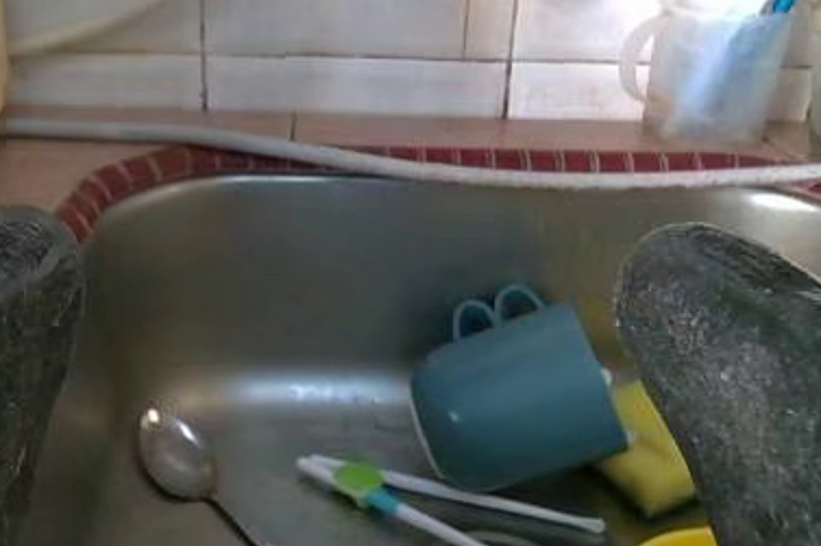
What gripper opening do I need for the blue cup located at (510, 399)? 9.4 centimeters.
